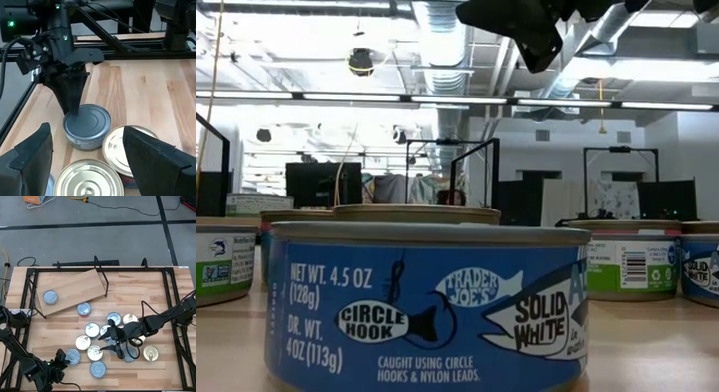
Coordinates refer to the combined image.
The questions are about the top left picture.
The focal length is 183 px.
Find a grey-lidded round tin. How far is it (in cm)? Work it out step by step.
Position in the image: (86, 126)
Endpoints: (63, 127), (110, 127)
Size in pixels = 110 − 63 = 47 px
Real size ≈ 8.0 cm
Distance = focal length × real size ÷ size in pixels = 183 × 8.0 ÷ 47 = 31.1 cm
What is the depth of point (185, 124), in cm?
32.3
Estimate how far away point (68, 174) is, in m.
0.242
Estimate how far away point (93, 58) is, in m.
0.271
